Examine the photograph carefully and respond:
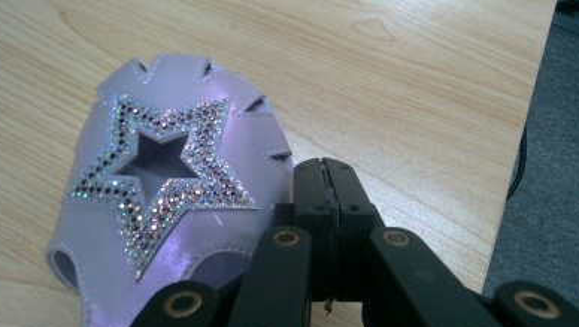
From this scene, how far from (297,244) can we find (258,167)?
35 millimetres

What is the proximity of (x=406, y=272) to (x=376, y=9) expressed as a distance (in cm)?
13.4

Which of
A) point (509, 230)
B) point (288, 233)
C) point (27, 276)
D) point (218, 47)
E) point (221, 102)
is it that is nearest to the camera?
point (288, 233)

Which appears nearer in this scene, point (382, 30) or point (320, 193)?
point (320, 193)

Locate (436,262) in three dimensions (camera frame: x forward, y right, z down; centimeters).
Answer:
(6.3, 2.9, 1.9)

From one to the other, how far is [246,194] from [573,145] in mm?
1025

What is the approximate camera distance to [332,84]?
0.143 metres

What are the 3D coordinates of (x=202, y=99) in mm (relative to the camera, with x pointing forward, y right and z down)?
(95, -25, -19)

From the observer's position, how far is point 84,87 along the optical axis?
13.6 cm

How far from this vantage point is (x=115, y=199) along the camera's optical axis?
0.085 m

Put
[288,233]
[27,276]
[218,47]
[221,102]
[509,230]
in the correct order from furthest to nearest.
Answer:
[509,230]
[218,47]
[27,276]
[221,102]
[288,233]

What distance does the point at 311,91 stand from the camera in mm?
141

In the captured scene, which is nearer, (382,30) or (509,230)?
(382,30)

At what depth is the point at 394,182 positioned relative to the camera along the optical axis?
5.21 inches

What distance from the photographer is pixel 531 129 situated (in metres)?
0.814

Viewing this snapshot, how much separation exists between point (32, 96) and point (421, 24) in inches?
6.87

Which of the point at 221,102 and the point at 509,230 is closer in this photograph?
the point at 221,102

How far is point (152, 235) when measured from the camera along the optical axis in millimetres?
83

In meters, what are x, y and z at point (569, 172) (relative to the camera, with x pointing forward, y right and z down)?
(0.790, 0.694, 0.022)

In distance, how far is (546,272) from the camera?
2.395 ft

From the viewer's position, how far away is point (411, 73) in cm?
14.6

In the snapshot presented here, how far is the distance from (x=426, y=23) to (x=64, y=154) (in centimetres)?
16.9

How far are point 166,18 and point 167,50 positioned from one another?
16 millimetres
